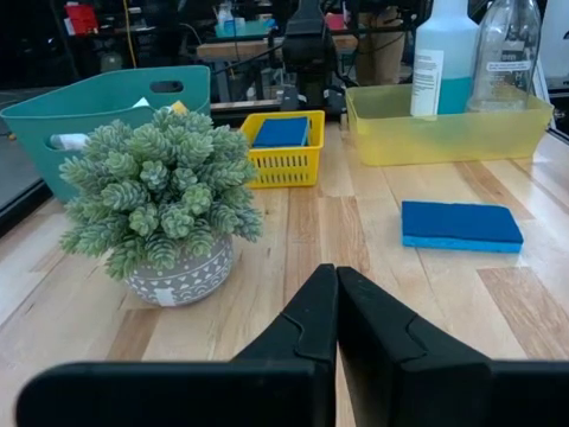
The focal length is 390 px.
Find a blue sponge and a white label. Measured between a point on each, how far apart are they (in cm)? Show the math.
Blue sponge: pixel (445, 225), depth ≈ 36.3 cm
White label: pixel (428, 59), depth ≈ 54.1 cm
Difference across the image ≈ 23.5 cm
Depth difference = 54.1 - 36.3 = 17.8 cm
Straight-line distance = sqrt(difference across the image^2 + depth difference^2) = sqrt(23.5^2 + 17.8^2) = 29.5 cm
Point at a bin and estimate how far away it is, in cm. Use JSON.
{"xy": [49, 118], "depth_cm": 40.0}
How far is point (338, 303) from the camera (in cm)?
8.2
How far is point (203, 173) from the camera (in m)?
0.275
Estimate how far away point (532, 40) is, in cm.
49.2
